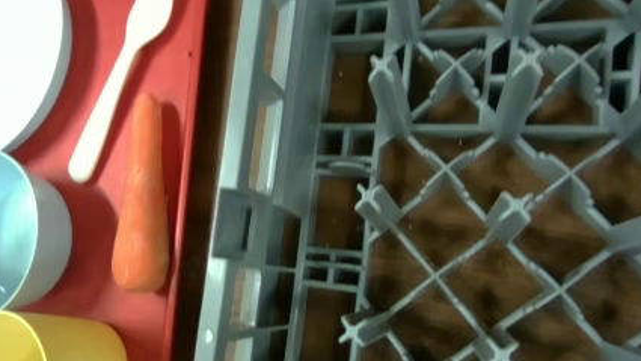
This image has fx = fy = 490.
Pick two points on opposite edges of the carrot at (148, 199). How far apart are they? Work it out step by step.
Real size ≈ 12.1 cm
Opposite edges: (136, 290), (161, 111)
Apparent size = √((161 - 136)² + (290 - 111)²) = 181 px
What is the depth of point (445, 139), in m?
0.264
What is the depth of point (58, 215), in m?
0.330
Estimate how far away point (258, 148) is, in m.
0.237
